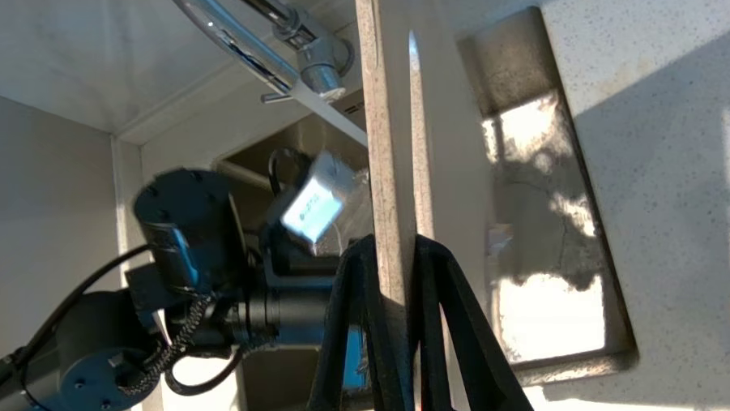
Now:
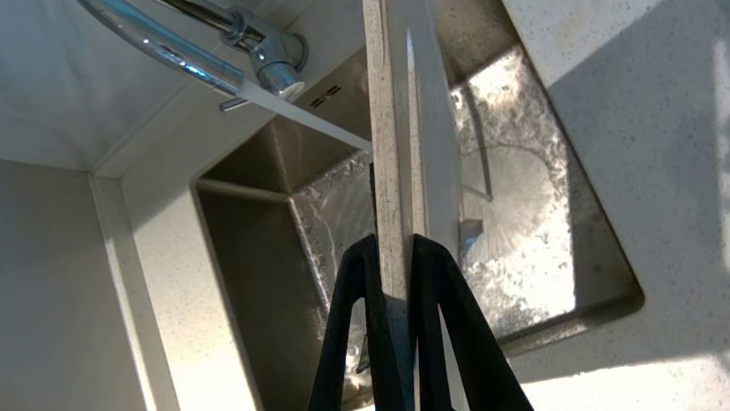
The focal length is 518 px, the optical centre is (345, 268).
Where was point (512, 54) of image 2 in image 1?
[547, 98]
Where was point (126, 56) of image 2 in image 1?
[175, 29]
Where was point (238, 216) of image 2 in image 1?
[253, 204]
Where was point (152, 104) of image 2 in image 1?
[190, 80]
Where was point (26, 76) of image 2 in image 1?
[73, 31]
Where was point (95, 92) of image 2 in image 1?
[136, 59]
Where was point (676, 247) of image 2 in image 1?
[678, 315]
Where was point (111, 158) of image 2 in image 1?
[137, 125]
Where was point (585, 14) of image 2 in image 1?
[630, 76]
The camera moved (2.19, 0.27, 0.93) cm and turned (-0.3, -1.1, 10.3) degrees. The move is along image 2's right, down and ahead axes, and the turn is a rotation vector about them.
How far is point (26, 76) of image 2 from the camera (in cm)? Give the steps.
Match in image 1: (73, 31)
Lens distortion: small
Without the rotation = (73, 31) rotated by (0.3, 1.1, -10.3) degrees = (47, 81)
Shift in x = 47 - 26 = 21 px
Pixels from centre = 47 - 345 = -298 px
Depth = (focal length * move right - pixels from centre * move ahead) / shift = (518 * 2.19 - (-298) * 0.93) / 21 = (1134.42 - (-277.14)) / 21 = 1411.56 / 21 = 67.2 cm
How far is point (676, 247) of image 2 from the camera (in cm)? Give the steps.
Match in image 1: (678, 315)
Lens distortion: small
Without the rotation = (678, 315) rotated by (0.3, 1.1, -10.3) degrees = (695, 251)
Shift in x = 695 - 676 = 19 px
Pixels from centre = 695 - 345 = 350 px
Depth = (focal length * move right - pixels from centre * move ahead) / shift = (518 * 2.19 - 350 * 0.93) / 19 = (1134.42 - 325.5) / 19 = 808.92 / 19 = 42.6 cm
